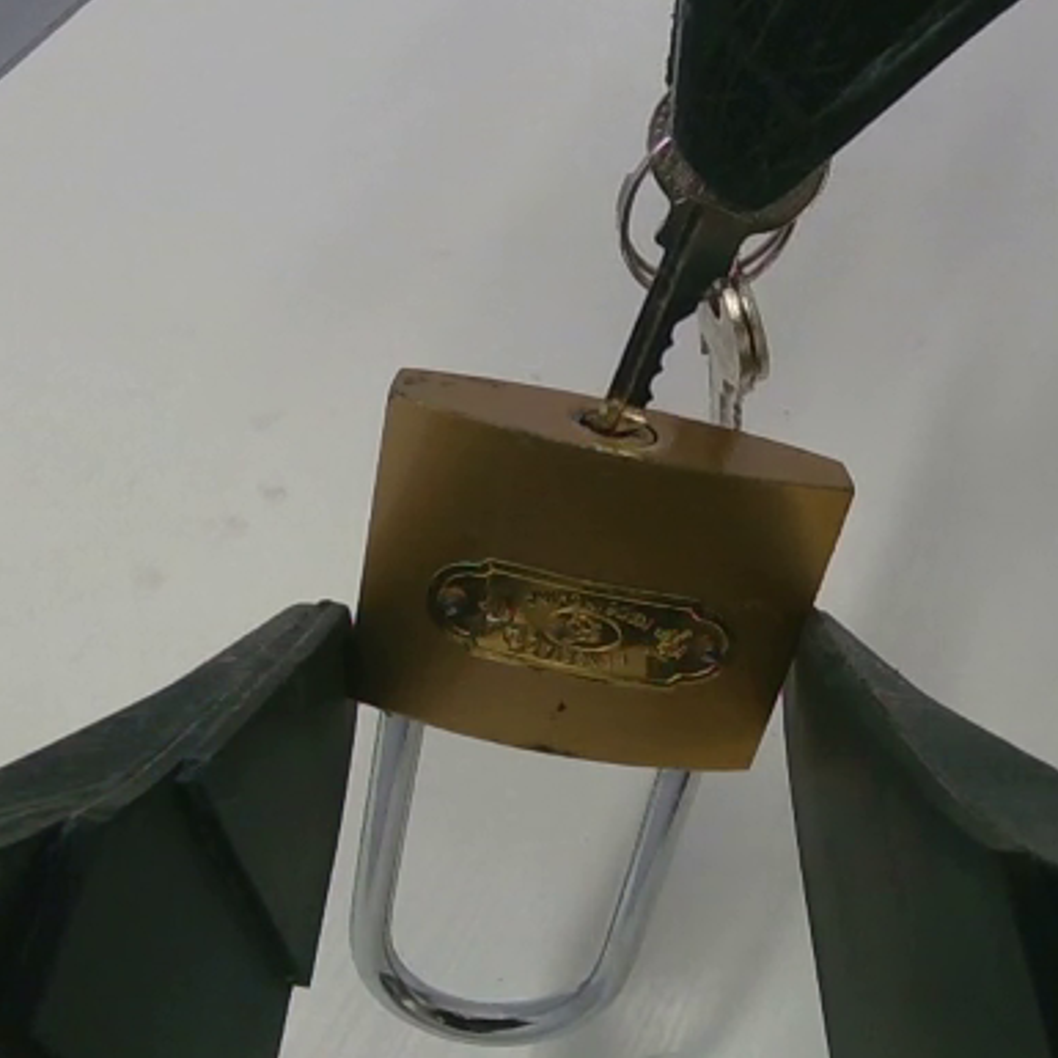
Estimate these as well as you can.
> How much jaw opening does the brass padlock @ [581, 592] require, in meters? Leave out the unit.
0.054
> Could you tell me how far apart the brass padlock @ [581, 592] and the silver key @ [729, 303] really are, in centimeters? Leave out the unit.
3.8
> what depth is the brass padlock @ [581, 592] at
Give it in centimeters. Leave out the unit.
13.0
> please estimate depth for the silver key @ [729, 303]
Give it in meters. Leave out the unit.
0.126
